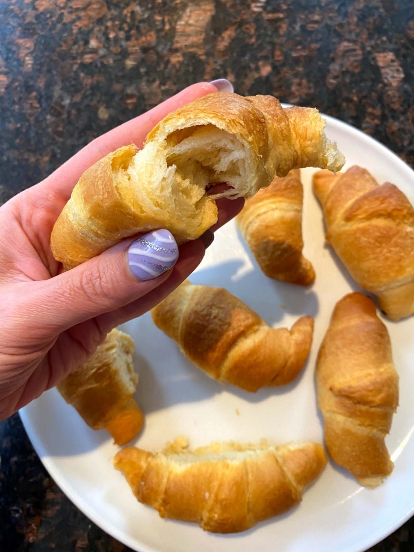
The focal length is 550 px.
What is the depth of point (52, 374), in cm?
28.1
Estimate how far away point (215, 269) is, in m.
0.329
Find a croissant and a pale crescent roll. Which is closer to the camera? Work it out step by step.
Croissant: pixel (188, 172), depth ≈ 20.2 cm
Pale crescent roll: pixel (223, 480), depth ≈ 27.7 cm
Comparison: 20.2 < 27.7
Answer: croissant
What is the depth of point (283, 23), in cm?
37.7
